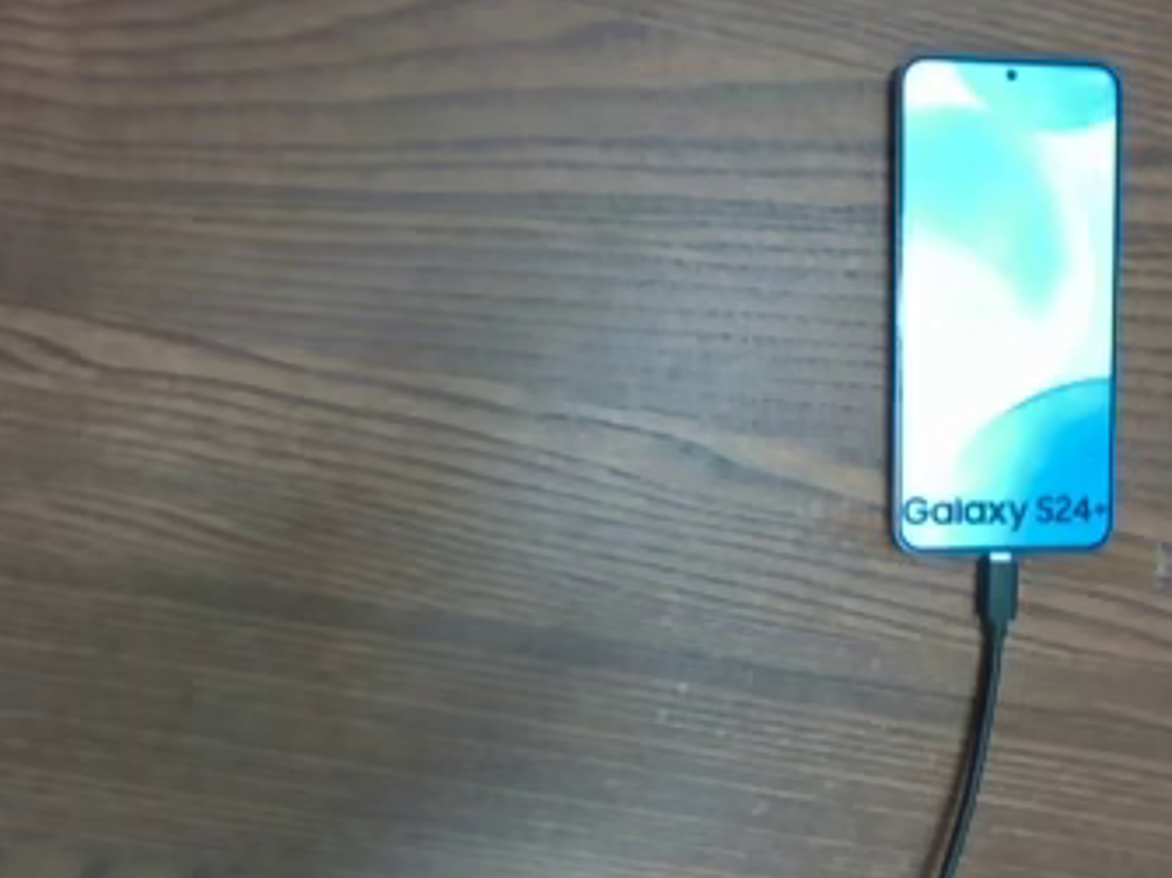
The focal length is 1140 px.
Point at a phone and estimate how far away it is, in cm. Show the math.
Pixel: (1009, 124)
Opposite edges: (1007, 61), (1007, 550)
Apparent size = 550 - 61 = 489 px
Actual size ~ 15.6 cm
Distance = focal length * actual size / apparent size = 1140 * 15.6 / 489 = 36.4 cm
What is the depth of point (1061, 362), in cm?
37.0
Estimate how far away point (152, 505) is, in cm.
34.4
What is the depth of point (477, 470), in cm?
35.6
